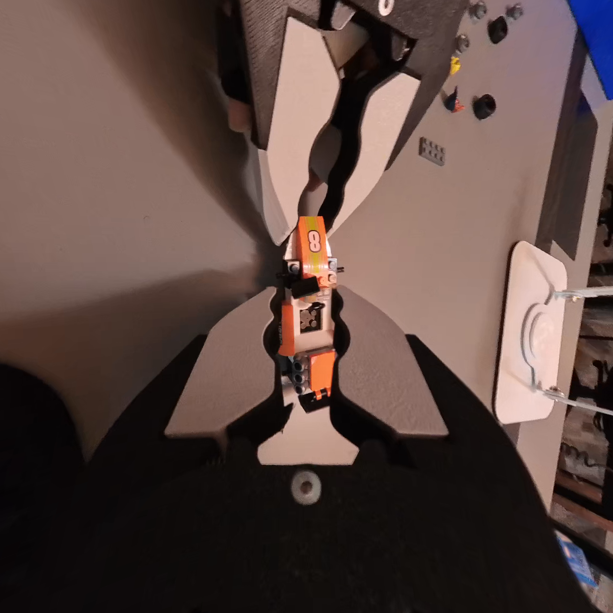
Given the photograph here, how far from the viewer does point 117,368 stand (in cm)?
13.2

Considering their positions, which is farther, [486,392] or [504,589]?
[486,392]

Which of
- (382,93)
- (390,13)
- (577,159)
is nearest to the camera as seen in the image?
(390,13)

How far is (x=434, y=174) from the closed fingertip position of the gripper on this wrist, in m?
0.20

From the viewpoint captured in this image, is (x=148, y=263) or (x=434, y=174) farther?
(x=434, y=174)

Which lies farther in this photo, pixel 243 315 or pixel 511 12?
pixel 511 12

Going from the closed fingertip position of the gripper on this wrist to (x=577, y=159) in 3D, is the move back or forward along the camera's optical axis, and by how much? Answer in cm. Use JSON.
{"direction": "forward", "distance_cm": 26.0}

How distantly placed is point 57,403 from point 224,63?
0.17 meters

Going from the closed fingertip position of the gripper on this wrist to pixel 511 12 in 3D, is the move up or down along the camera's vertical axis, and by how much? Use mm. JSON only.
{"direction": "up", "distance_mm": 323}

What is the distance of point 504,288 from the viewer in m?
0.31

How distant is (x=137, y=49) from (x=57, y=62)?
37 millimetres

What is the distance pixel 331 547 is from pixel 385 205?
22.4 cm

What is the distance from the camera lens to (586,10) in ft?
1.20

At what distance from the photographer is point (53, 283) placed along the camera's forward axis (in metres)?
0.12

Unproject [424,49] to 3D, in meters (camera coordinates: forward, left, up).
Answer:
(0.110, -0.050, 0.110)

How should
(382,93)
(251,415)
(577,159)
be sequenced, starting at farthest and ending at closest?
(577,159) > (382,93) > (251,415)

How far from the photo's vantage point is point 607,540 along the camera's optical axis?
264.9cm

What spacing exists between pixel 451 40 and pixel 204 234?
14.8 centimetres

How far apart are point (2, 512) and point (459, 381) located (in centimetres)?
17.7

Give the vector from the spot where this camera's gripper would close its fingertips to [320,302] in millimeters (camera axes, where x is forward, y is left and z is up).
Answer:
(16, -9, -6)

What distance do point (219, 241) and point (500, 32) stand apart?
0.38 metres

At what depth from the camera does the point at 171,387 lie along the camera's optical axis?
0.242 feet

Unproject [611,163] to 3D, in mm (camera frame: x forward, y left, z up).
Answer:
(2620, -3111, 1456)

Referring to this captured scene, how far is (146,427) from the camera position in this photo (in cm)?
6.4

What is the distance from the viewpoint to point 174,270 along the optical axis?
0.14m

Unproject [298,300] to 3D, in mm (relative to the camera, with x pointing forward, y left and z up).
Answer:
(156, 5, 4)

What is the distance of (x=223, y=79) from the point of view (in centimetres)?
11.1
